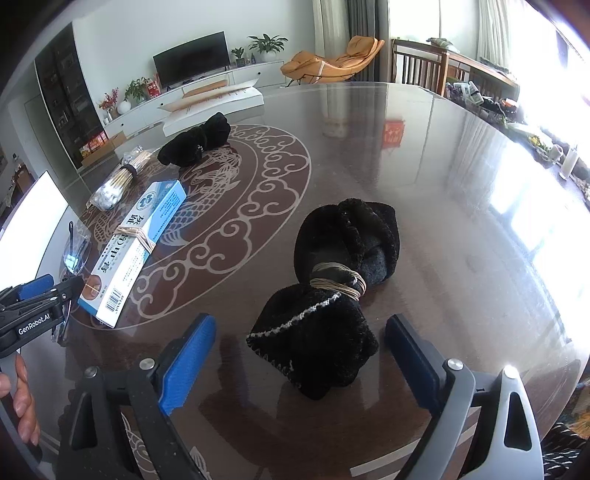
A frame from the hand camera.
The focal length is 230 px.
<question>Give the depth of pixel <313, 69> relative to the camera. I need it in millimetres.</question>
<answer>1361</answer>
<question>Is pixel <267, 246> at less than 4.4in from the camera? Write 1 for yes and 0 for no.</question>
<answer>0</answer>
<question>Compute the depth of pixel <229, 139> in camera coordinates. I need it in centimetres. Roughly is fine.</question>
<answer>28</answer>
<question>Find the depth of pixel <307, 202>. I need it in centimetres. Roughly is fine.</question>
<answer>18</answer>
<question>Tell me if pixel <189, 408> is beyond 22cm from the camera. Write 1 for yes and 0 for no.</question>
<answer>0</answer>
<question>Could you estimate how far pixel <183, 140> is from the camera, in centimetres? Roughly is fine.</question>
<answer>22</answer>
